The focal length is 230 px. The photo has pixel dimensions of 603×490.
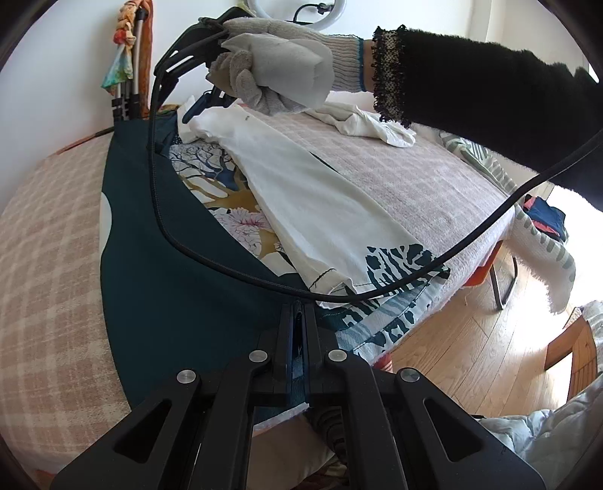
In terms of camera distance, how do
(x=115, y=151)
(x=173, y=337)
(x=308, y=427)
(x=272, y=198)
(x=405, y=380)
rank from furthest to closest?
(x=308, y=427)
(x=115, y=151)
(x=272, y=198)
(x=173, y=337)
(x=405, y=380)

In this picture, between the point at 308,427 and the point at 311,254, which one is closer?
the point at 311,254

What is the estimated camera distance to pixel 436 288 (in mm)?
163

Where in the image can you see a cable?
(155, 211)

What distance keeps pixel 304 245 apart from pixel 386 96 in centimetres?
13.1

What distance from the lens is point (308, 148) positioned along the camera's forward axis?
31.4 centimetres

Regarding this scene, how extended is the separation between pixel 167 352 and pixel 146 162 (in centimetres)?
23.6

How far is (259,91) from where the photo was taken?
15.2 cm

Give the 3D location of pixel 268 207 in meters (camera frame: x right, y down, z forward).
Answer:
(-0.023, -0.036, 0.192)

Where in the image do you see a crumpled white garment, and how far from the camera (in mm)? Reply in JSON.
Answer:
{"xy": [369, 124], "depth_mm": 397}

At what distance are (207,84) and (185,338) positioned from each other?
23.56 inches

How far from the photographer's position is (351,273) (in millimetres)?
158

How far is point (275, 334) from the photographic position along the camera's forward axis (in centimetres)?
9.6

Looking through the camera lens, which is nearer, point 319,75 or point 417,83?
point 417,83

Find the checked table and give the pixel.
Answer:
[45,264]

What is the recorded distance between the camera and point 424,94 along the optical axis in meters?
0.117

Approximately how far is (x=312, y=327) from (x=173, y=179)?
200 millimetres

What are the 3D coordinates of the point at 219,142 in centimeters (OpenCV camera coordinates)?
(-10.4, -14.5, 27.8)

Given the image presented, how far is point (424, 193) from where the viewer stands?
287 mm

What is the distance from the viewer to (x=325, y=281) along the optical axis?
0.135m
